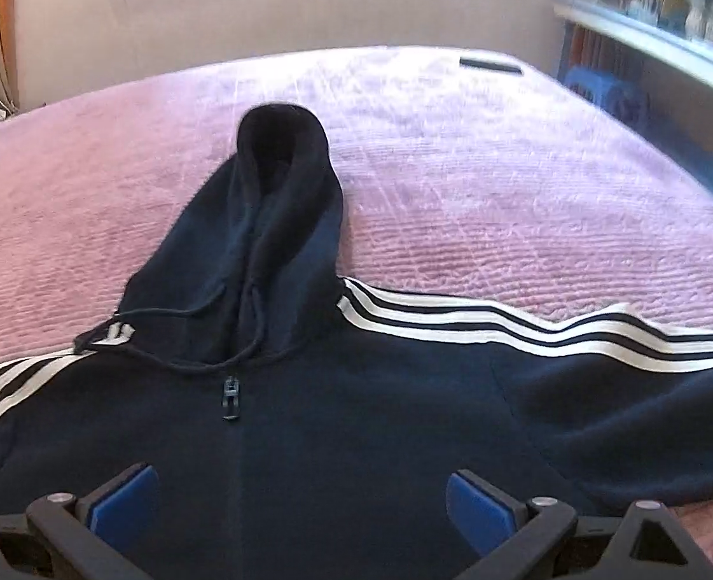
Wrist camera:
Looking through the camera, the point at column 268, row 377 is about 34.6 cm away.
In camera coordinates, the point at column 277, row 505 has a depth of 26.9 cm.
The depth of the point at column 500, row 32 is 181.8 cm.
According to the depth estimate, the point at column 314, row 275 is 40.6 cm from the camera.
